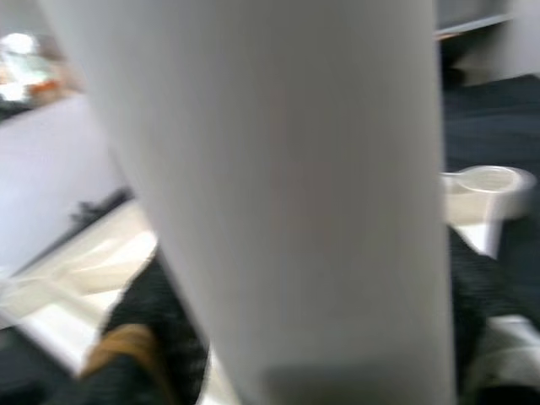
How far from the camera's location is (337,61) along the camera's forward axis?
4.2 cm

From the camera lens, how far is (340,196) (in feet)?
0.16

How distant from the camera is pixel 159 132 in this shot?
0.05 metres

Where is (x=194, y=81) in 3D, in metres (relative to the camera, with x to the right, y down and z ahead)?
(-0.010, -0.016, 0.044)

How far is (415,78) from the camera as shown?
1.79 inches

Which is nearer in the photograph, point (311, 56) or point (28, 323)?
point (311, 56)

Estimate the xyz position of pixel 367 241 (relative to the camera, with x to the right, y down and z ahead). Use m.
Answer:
(0.015, 0.006, 0.052)

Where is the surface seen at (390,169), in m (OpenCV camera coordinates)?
(0.017, -0.005, 0.048)

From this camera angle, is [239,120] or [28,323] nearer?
[239,120]

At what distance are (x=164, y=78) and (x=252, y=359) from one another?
0.05m

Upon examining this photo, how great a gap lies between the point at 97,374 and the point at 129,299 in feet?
0.04

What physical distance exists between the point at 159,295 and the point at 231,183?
3.0 cm

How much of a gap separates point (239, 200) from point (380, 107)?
24 millimetres

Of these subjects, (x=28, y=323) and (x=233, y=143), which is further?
(x=28, y=323)

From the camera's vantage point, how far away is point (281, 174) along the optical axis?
0.05m

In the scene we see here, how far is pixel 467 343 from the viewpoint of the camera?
0.198ft

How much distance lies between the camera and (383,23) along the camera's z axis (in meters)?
0.04

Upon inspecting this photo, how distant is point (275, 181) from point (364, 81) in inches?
0.70

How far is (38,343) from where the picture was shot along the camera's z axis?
0.32 m

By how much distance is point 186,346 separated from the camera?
64 millimetres

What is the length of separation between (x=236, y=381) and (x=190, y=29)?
2.39 inches
